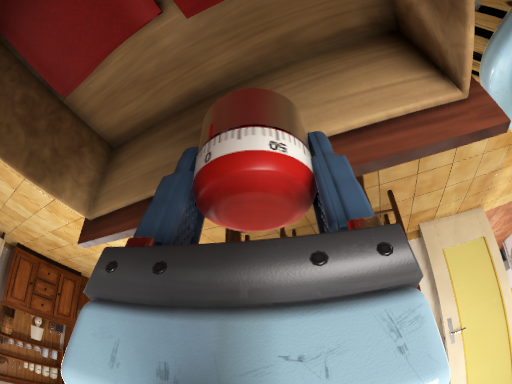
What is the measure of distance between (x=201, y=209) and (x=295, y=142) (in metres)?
0.055

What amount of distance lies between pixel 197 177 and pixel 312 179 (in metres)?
0.052

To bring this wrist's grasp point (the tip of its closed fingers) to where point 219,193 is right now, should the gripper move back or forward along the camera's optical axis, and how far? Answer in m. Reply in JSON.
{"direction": "back", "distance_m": 0.044}

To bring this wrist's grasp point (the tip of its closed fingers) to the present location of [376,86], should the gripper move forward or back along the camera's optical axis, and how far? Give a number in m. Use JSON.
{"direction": "forward", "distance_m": 0.036}

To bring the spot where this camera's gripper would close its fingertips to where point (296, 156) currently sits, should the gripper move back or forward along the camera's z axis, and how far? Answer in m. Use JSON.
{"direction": "back", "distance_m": 0.045}

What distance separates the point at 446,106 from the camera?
0.519ft

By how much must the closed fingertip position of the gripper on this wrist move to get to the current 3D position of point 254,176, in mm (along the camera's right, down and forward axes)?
(-1, 14, -51)

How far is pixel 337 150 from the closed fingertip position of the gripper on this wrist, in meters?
0.072

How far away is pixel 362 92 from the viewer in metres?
0.192

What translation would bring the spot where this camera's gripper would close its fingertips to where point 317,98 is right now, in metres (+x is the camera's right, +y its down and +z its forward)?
(0.055, -0.063, 0.060)

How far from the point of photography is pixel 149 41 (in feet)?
0.767

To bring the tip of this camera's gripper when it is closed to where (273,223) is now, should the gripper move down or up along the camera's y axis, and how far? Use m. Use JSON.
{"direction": "down", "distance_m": 0.036}

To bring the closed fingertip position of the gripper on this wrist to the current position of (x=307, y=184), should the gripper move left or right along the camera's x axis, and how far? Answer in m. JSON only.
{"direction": "right", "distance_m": 0.023}

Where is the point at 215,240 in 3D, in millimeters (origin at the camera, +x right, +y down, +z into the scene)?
(-338, 404, 2070)

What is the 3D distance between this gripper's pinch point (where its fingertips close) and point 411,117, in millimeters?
131

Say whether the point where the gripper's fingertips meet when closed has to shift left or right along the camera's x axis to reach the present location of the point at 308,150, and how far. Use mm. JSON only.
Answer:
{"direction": "right", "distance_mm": 27}

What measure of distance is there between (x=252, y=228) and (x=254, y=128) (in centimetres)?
5.3

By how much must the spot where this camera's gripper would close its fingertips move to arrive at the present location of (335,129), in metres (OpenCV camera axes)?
(0.062, -0.029, 0.035)

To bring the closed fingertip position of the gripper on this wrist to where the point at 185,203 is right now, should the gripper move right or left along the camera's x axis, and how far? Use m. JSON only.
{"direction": "left", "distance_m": 0.031}

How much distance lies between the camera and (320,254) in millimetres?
61
